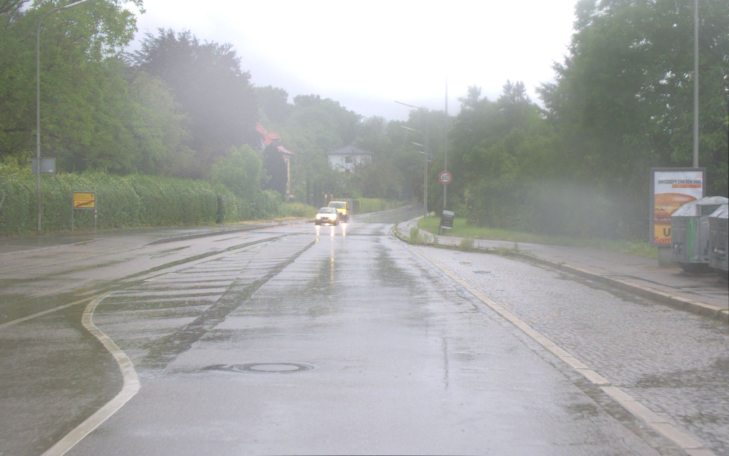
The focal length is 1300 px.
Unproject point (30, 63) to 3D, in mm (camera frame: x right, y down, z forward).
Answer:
(-16655, -7969, 65380)

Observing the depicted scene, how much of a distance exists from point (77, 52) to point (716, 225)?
43349 millimetres

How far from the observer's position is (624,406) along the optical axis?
10215mm

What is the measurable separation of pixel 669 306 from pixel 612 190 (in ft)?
123

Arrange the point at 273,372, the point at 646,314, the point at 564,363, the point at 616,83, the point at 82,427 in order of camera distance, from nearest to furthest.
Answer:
the point at 82,427
the point at 273,372
the point at 564,363
the point at 646,314
the point at 616,83

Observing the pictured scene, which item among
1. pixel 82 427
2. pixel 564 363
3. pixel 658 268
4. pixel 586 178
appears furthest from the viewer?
pixel 586 178

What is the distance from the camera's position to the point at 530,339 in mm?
15115

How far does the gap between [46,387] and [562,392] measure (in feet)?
14.1

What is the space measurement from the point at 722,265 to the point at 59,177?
32695 mm

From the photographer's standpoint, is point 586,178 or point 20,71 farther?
point 20,71

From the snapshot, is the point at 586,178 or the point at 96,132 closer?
the point at 586,178

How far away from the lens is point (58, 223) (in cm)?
5095

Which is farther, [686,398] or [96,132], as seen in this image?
[96,132]

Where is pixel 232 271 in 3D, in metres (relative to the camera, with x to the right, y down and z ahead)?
(-2.81, 1.05, 28.28)

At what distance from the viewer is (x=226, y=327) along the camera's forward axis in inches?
628

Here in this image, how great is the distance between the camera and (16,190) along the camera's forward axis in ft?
151

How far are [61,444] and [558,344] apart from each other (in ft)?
25.1

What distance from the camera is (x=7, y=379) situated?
11324mm

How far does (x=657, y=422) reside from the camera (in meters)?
9.45

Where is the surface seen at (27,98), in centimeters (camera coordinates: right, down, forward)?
(-1786, -659, 6937)

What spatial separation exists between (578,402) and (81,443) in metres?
4.04

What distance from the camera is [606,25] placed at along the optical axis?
1927 inches

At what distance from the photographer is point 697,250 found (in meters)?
26.9
